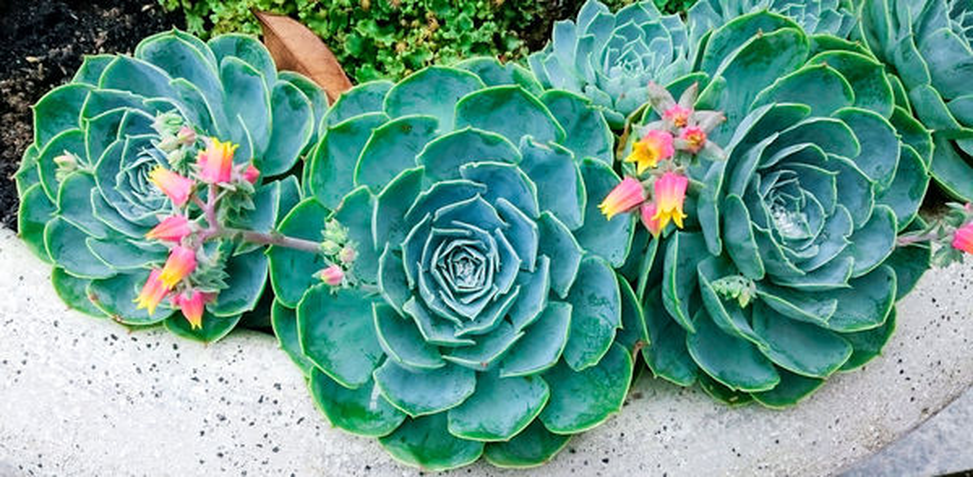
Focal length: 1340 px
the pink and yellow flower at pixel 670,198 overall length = 2 cm
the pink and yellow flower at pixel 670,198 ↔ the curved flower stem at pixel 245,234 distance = 18 cm
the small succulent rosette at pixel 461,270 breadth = 15 cm
